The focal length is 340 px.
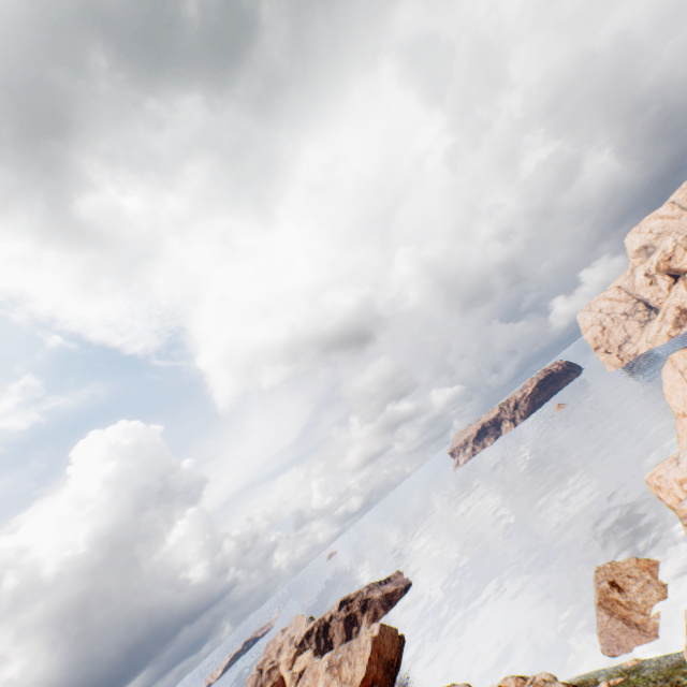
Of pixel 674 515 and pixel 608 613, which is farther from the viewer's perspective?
pixel 674 515

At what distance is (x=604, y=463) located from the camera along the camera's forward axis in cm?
7881

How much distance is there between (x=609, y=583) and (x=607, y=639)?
705 cm

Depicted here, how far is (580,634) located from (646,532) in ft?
60.2

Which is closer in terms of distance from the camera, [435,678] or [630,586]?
[630,586]

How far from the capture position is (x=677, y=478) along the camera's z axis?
17938mm

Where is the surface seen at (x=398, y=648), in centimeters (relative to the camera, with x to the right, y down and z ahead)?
(1102, 6090, 6850)

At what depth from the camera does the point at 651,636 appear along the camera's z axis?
36.2 m

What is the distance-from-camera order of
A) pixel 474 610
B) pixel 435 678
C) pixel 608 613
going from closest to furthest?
pixel 608 613 < pixel 435 678 < pixel 474 610

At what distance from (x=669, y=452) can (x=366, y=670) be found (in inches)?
2668

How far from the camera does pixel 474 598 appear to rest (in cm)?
6881

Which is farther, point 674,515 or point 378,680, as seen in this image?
point 378,680

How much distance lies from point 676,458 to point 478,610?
63.5 meters

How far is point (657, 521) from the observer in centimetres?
5038

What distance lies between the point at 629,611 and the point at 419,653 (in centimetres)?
4332

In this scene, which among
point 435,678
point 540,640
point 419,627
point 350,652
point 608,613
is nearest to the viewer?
point 608,613

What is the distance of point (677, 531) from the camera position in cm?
4588

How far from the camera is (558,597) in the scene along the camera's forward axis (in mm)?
51594

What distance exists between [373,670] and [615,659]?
4198 cm

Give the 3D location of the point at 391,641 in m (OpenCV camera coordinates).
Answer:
(9.46, 58.97, 68.00)

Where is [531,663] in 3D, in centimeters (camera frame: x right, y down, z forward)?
(2442, 4154, 4453)

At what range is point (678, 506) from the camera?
56.3 ft

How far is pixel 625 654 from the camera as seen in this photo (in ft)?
120
